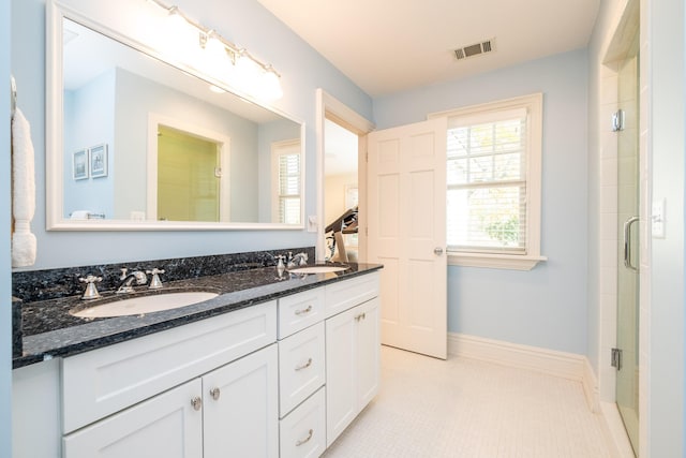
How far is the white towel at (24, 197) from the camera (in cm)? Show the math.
Endpoints: (24, 115), (24, 267)
Real span ≈ 28.4 cm
Apparent span = 267 - 115 = 152 px
Focal length ≈ 310 px
Depth = focal length × real span / apparent span = 310 × 28.4 / 152 = 57.9 cm
